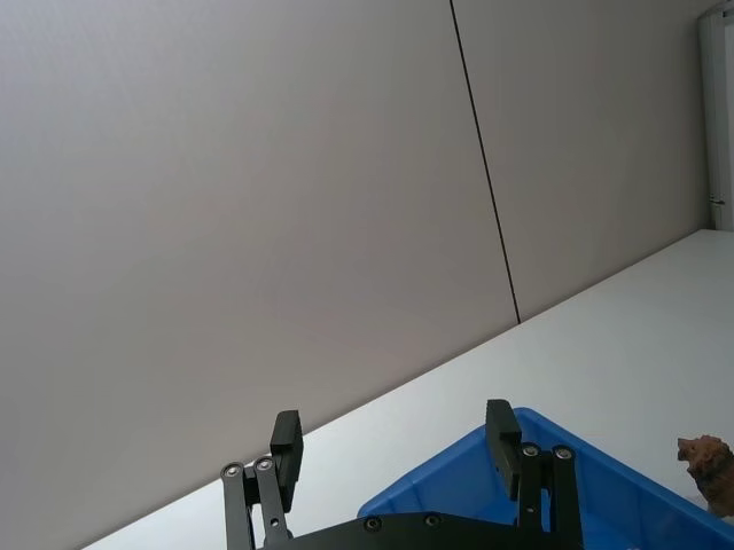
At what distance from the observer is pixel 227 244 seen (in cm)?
51.2

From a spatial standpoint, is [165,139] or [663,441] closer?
[663,441]

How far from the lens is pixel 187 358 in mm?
515

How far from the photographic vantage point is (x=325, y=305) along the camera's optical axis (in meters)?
0.570

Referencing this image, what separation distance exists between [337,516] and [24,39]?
538mm

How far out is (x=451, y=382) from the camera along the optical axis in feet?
1.965

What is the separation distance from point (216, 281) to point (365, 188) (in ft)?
0.690

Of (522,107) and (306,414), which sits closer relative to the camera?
(306,414)

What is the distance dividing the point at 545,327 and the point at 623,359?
0.419 feet

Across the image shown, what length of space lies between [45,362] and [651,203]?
88.4 centimetres

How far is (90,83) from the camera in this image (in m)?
0.436

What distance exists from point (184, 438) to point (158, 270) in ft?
0.662

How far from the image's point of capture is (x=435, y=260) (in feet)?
2.035

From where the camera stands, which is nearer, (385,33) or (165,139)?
(165,139)

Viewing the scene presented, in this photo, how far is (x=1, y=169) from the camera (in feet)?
1.382

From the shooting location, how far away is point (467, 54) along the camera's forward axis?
22.99 inches

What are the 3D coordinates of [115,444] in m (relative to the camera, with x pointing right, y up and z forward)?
(-0.284, -0.197, 0.501)

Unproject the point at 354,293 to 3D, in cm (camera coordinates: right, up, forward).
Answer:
(-1.8, -3.3, 58.3)

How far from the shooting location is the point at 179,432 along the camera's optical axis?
52.6 cm

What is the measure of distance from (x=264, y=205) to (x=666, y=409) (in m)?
0.477

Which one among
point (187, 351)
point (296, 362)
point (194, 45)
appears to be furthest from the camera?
point (296, 362)

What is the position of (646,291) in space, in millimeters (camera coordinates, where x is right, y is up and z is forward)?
(414, -35, 669)

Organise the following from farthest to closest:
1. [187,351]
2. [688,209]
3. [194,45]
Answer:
[688,209] → [187,351] → [194,45]
